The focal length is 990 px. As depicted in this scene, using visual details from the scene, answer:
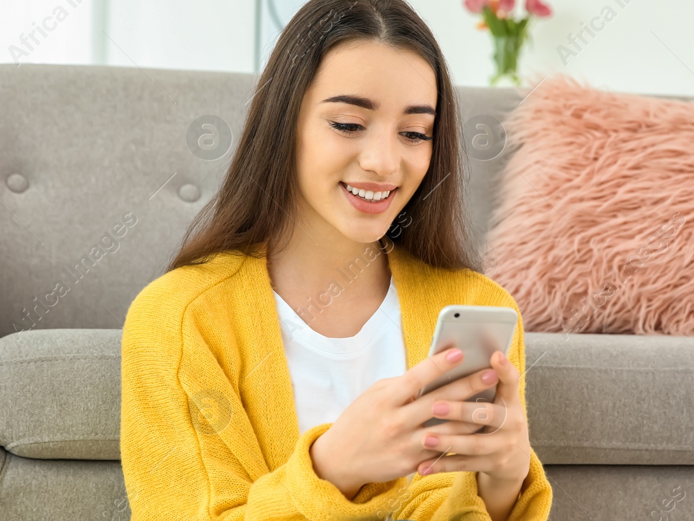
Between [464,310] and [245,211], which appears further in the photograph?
[245,211]

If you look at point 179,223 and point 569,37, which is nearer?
point 179,223

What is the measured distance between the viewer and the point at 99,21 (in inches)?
192

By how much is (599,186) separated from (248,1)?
301 centimetres

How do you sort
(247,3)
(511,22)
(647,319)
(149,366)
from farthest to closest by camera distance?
(247,3)
(511,22)
(647,319)
(149,366)

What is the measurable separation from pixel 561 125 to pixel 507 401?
1120mm

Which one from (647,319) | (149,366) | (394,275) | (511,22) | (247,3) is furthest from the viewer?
(247,3)

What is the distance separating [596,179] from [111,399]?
933 millimetres

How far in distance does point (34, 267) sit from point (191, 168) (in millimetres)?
328

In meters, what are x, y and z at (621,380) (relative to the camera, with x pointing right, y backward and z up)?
(0.37, -1.32, -0.16)

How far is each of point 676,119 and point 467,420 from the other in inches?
47.3

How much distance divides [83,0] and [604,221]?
3.80 metres

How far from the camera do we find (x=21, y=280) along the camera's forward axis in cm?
167

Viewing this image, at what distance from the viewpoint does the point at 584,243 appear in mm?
1681

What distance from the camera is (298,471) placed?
766 millimetres

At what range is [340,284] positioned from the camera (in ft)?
3.54

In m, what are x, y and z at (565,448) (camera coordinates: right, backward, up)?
(0.29, -1.30, -0.25)

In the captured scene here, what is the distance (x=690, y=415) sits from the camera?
1328 mm

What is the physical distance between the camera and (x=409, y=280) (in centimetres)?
108

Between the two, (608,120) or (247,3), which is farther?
(247,3)

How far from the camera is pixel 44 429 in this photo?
1.22m

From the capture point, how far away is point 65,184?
173cm

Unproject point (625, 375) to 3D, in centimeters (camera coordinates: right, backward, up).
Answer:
(37, -133, -15)
